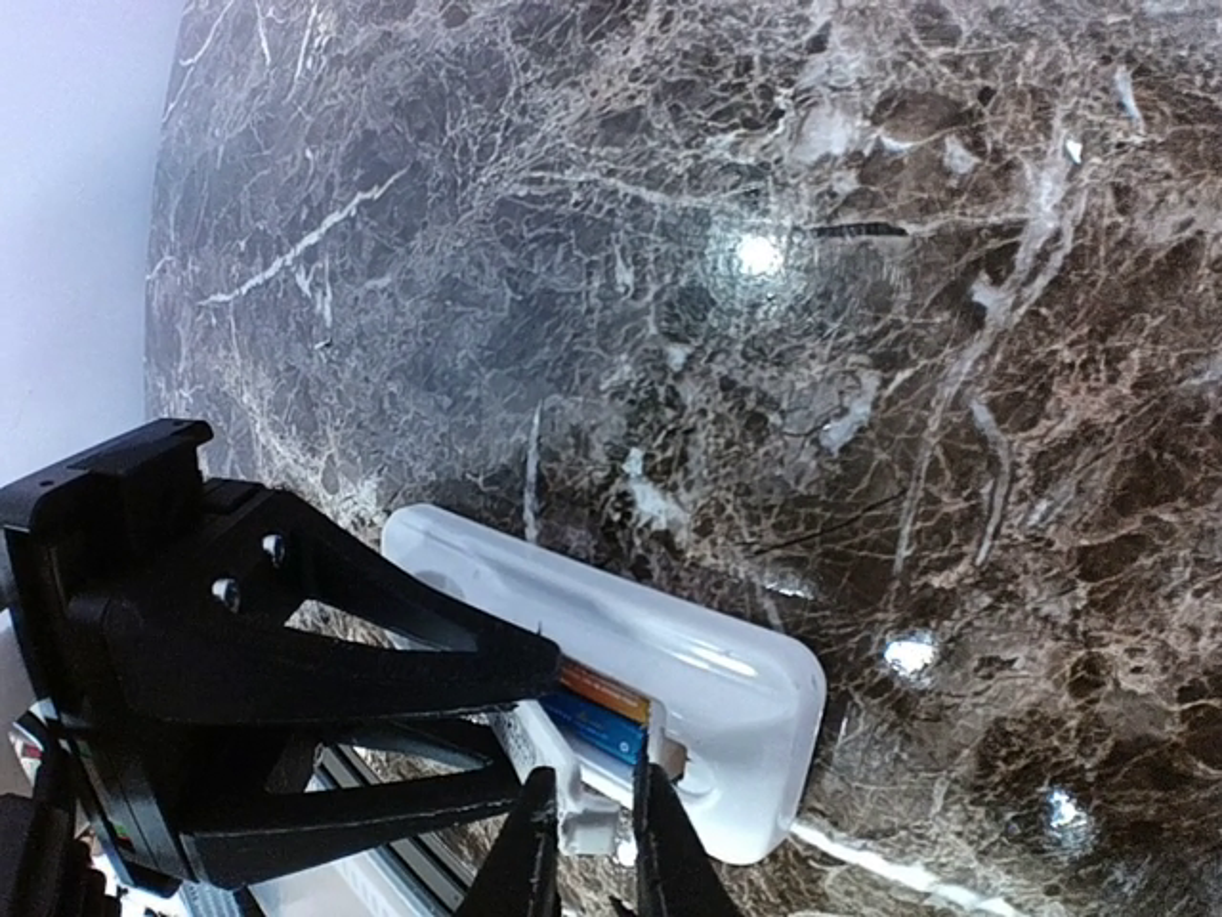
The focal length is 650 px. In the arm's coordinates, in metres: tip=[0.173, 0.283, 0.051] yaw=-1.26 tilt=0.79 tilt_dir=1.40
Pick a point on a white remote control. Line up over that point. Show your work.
White remote control: at (716, 669)
Going straight down, the gripper lands at: (706, 719)
Offset right in the picture ≈ 0.001 m
Offset up in the picture ≈ 0.010 m
Picture right, in the arm's axes = (cos(yaw), sin(yaw)) = (cos(-1.26), sin(-1.26)) = (0.306, -0.952)
Picture up, in the arm's axes = (-sin(yaw), cos(yaw)) = (0.952, 0.306)
Move = offset right · picture right + offset up · picture up = 0.001 · (0.306, -0.952) + 0.010 · (0.952, 0.306) = (0.010, 0.002) m
Goal = tip + move = (0.173, 0.283) + (0.010, 0.002) = (0.183, 0.285) m
Length of the move = √(0.010² + 0.002²) = 0.010 m
Lined up before moving (within 0.02 m)? 0.010 < 0.02, so yes
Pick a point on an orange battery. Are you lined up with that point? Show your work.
Orange battery: at (608, 690)
Going straight down, the gripper lands at: (706, 719)
Offset right in the picture ≈ -0.023 m
Offset up in the picture ≈ -0.001 m
Picture right, in the arm's axes = (cos(yaw), sin(yaw)) = (cos(-1.26), sin(-1.26)) = (0.306, -0.952)
Picture up, in the arm's axes = (-sin(yaw), cos(yaw)) = (0.952, 0.306)
Move = offset right · picture right + offset up · picture up = -0.023 · (0.306, -0.952) + (-0.001) · (0.952, 0.306) = (-0.008, 0.022) m
Goal = tip + move = (0.173, 0.283) + (-0.008, 0.022) = (0.165, 0.305) m
Length of the move = √((-0.008)² + 0.022²) = 0.023 m
Lined up (within 0.02 m)? 0.023 ≥ 0.02, so no
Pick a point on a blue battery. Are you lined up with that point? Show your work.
Blue battery: at (596, 726)
Going straight down, the gripper lands at: (706, 719)
Offset right in the picture ≈ -0.025 m
Offset up in the picture ≈ -0.010 m
Picture right, in the arm's axes = (cos(yaw), sin(yaw)) = (cos(-1.26), sin(-1.26)) = (0.306, -0.952)
Picture up, in the arm's axes = (-sin(yaw), cos(yaw)) = (0.952, 0.306)
Move = offset right · picture right + offset up · picture up = -0.025 · (0.306, -0.952) + (-0.010) · (0.952, 0.306) = (-0.017, 0.021) m
Goal = tip + move = (0.173, 0.283) + (-0.017, 0.021) = (0.156, 0.304) m
Length of the move = √((-0.017)² + 0.021²) = 0.027 m
Lined up (within 0.02 m)? 0.027 ≥ 0.02, so no
